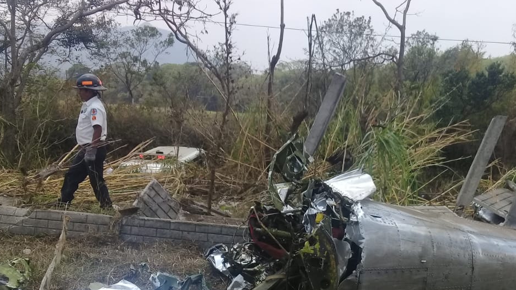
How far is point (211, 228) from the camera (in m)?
5.543
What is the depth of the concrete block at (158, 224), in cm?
551.2
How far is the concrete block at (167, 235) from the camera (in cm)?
553.5
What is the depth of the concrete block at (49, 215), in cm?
557.4
